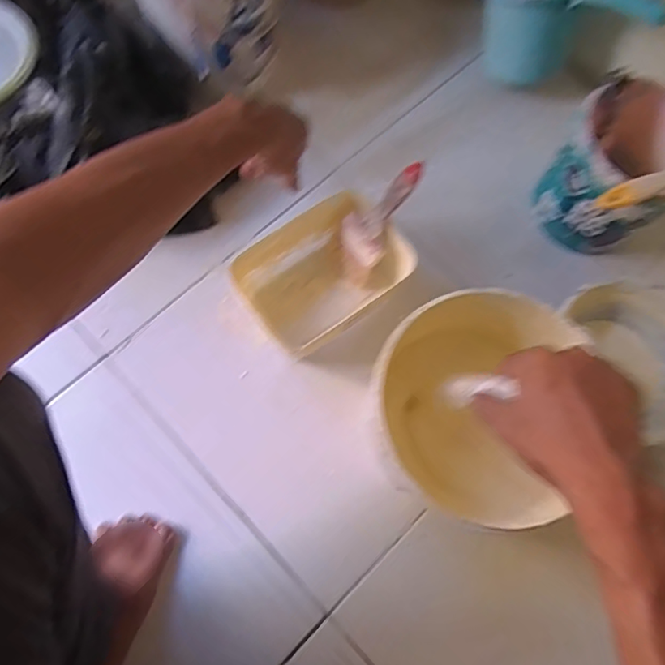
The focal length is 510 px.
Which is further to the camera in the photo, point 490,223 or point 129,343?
point 490,223

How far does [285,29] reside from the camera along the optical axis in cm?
76.1

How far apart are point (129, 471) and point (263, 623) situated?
22.9cm

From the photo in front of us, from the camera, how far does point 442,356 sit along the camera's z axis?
1.758ft

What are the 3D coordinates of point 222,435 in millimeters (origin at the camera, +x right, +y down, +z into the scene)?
(-134, 126, 618)

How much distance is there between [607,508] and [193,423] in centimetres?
47.0

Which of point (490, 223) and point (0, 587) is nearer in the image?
point (0, 587)

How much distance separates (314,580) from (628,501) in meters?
0.401

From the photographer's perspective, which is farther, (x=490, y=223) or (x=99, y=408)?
(x=490, y=223)

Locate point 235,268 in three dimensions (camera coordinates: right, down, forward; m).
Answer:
(-0.115, -0.077, 0.605)

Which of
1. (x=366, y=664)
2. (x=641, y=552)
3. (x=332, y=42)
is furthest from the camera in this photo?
(x=332, y=42)

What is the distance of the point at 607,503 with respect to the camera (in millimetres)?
276

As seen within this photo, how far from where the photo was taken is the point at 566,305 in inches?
24.03

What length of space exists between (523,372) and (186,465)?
418mm

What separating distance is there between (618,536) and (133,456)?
0.510 meters

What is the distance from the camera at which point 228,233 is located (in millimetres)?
684

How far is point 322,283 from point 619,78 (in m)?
0.416

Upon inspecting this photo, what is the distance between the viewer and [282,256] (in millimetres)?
664

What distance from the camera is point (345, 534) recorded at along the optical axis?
0.592 metres

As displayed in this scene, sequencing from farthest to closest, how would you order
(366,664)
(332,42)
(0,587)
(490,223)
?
1. (332,42)
2. (490,223)
3. (366,664)
4. (0,587)

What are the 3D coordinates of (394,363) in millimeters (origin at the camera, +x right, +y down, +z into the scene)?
(67, 34, 549)

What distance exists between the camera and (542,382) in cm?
32.3

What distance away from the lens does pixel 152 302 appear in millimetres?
647
